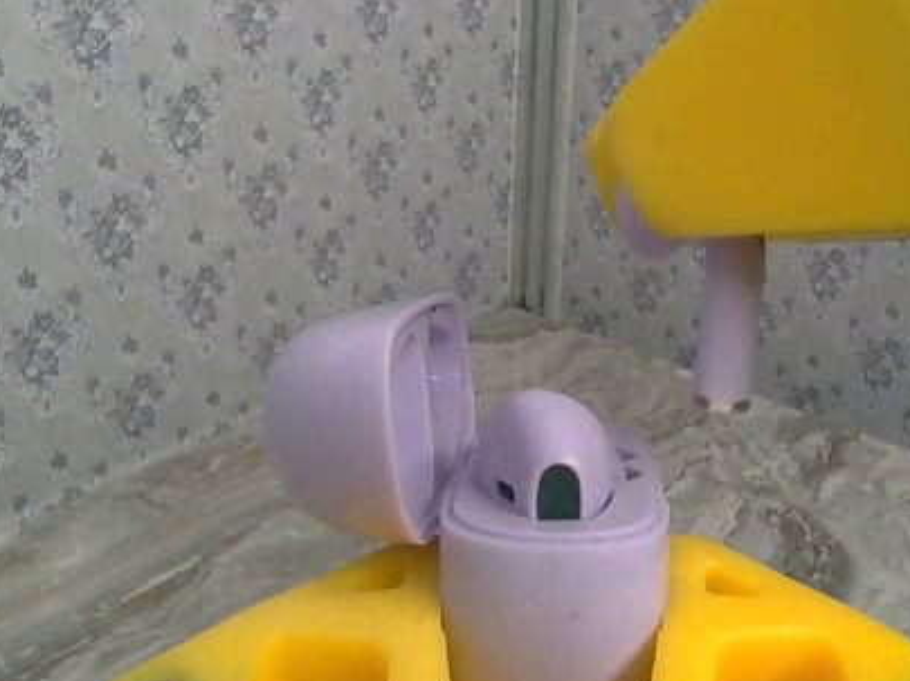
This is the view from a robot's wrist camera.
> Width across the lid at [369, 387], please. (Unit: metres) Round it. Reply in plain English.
The width of the lid at [369, 387] is 0.02 m.
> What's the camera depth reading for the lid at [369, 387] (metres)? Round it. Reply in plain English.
The image puts the lid at [369, 387] at a depth of 0.08 m.
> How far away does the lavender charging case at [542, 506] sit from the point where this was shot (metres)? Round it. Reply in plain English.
From the viewpoint of this photo, the lavender charging case at [542, 506] is 0.07 m away.
